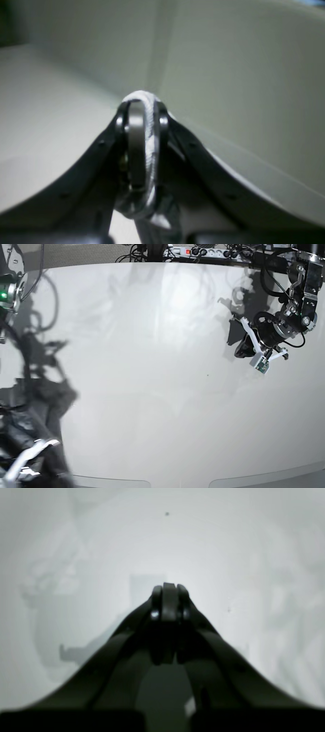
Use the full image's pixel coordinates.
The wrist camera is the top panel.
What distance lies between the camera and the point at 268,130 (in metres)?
0.48

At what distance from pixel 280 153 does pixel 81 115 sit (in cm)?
57.8

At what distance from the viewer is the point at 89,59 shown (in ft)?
2.34

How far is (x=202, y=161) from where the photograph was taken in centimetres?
7.4

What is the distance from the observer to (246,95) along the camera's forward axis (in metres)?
0.47

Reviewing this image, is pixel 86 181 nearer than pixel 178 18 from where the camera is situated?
Yes

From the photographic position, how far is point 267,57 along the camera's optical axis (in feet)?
1.37

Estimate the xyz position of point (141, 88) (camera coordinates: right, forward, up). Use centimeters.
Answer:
(-7.0, 64.0, 11.0)

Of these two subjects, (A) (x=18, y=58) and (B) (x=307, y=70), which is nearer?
(B) (x=307, y=70)

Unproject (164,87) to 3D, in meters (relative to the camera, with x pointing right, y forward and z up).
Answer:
(0.004, 0.590, 0.102)

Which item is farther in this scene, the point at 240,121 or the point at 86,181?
the point at 240,121

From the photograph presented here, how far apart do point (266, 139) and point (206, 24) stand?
305 millimetres

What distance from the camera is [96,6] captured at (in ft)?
1.94

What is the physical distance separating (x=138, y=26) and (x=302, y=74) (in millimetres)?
404

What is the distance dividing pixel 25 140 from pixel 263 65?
0.62 m

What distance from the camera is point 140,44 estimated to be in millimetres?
569

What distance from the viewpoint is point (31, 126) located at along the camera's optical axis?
54.9 cm
